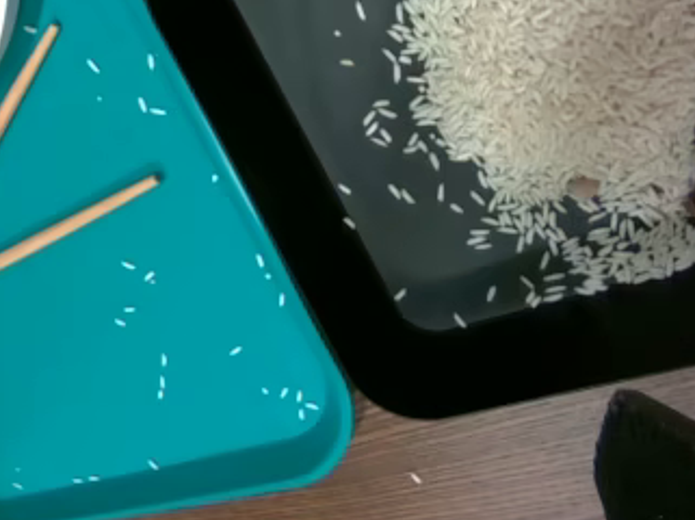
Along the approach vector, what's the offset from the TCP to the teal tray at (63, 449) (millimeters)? 206
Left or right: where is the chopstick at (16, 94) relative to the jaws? left
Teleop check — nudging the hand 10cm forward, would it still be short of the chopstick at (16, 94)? Yes
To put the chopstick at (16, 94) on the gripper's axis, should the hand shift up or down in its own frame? down
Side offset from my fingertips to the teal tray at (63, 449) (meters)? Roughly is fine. left 0.11
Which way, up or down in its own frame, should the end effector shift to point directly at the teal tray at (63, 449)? down
